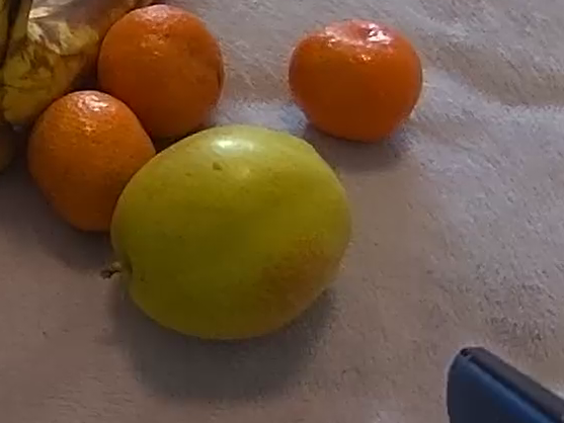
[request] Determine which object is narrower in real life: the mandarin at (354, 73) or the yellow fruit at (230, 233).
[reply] the mandarin
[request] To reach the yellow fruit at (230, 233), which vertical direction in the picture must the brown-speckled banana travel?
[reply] down
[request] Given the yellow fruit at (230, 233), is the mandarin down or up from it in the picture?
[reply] up
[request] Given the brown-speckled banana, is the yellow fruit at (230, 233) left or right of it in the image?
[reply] right
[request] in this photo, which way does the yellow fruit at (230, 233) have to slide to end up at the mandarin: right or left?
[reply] right
